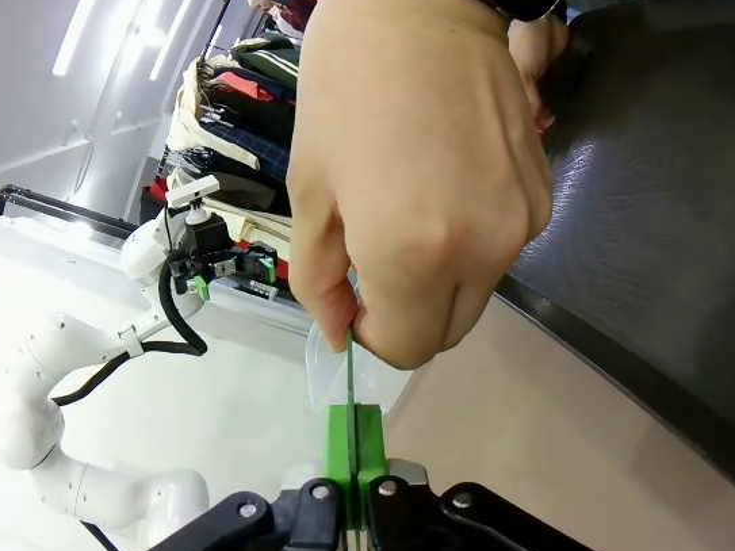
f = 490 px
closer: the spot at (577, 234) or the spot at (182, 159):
The spot at (577, 234).
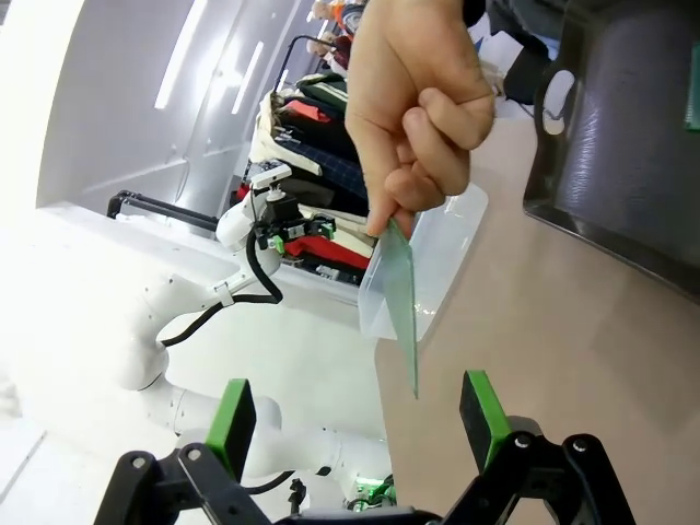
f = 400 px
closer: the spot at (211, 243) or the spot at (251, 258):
The spot at (251, 258).
